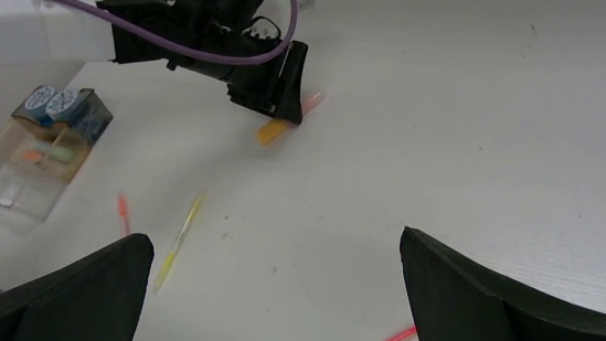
Query: how much to nudge the hand left or right for the yellow pen near 163,272
Give it in mm. Tell me briefly.
Result: Something like 155 millimetres left.
